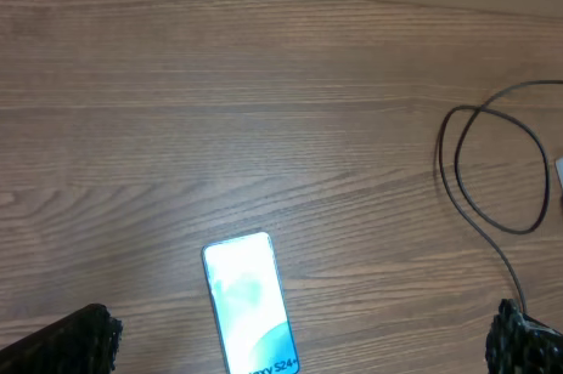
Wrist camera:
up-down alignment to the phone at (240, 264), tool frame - Down by 0.194 m
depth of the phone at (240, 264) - 0.434 m
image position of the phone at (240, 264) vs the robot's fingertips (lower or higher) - Higher
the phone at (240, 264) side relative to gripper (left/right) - Left
